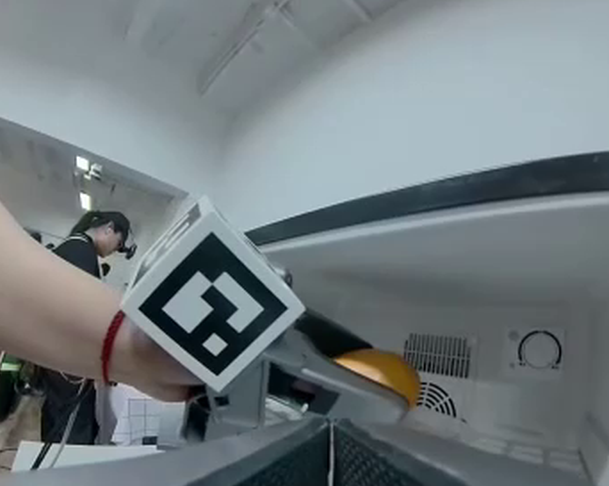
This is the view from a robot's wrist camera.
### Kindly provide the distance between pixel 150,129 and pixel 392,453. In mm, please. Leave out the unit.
2784

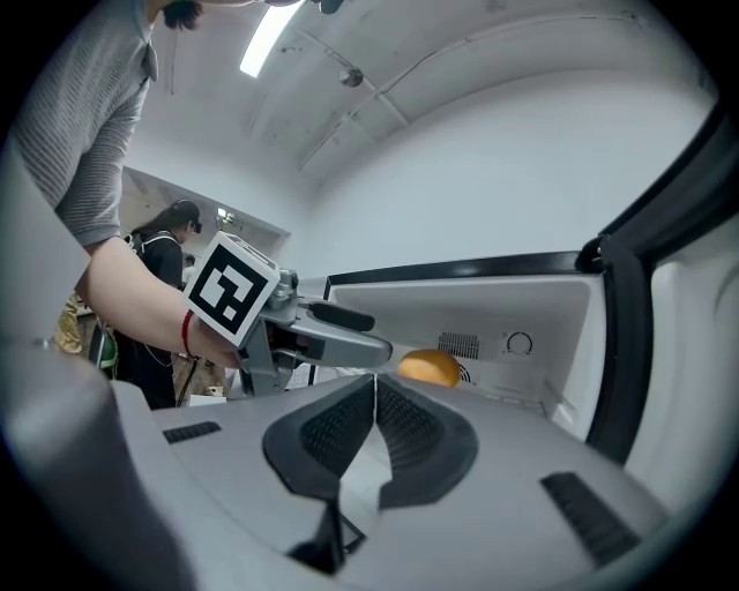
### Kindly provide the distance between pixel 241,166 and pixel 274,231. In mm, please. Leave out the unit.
1020

